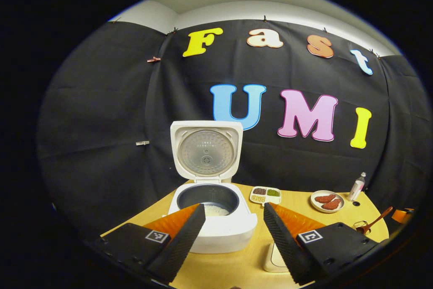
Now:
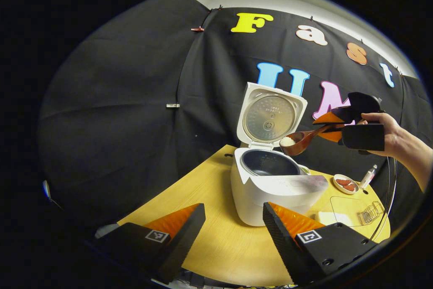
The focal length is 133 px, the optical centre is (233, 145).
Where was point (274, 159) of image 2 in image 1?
[221, 192]
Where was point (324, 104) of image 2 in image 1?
[289, 116]
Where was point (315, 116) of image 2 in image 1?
[281, 132]
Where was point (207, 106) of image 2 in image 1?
hidden
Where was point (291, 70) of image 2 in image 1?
[245, 87]
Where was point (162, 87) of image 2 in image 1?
[129, 127]
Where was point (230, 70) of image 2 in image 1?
[186, 100]
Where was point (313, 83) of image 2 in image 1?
[271, 96]
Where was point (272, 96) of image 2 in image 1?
[199, 131]
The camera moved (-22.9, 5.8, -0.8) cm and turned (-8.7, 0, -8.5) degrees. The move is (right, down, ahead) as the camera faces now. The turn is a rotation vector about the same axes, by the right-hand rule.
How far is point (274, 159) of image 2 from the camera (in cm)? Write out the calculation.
Same point in image 1: (221, 192)
Lens distortion: too large to triangulate
Depth by eye ≈ 51.1 cm
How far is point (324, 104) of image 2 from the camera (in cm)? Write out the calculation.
Same point in image 1: (289, 116)
Lens distortion: too large to triangulate
Depth by eye ≈ 66.3 cm
